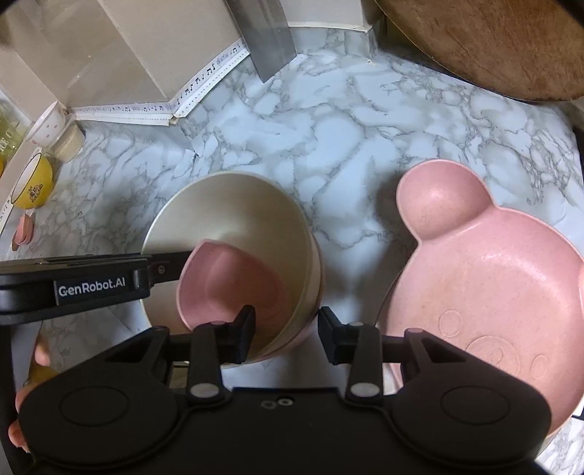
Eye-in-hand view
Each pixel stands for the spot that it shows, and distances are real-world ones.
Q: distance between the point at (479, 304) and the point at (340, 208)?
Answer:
I'd say 5.8 in.
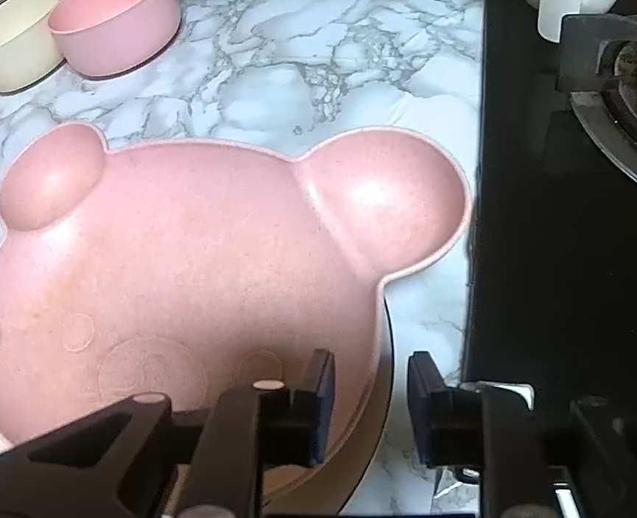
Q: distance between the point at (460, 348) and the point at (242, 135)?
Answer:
I'd say 7.5 in.
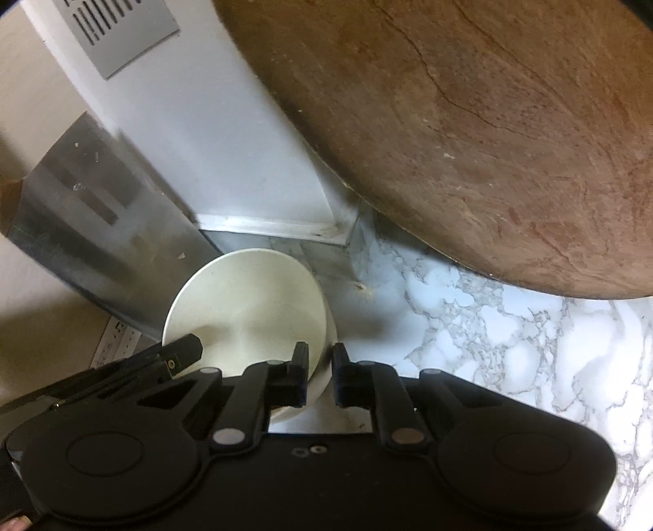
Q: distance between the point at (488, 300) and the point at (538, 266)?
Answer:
I'd say 2.1 in.
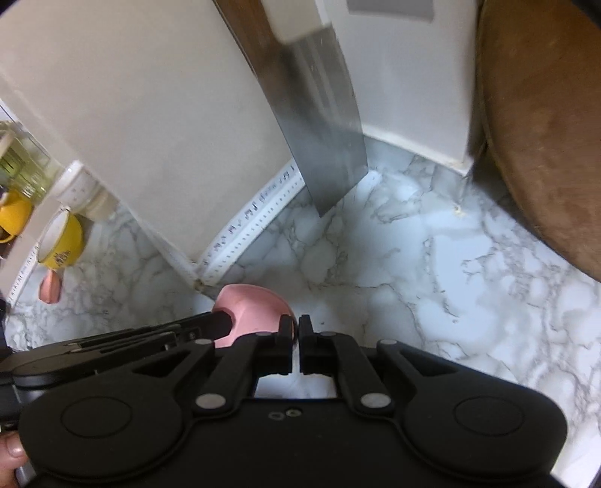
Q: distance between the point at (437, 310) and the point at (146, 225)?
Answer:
I'd say 10.5 in.
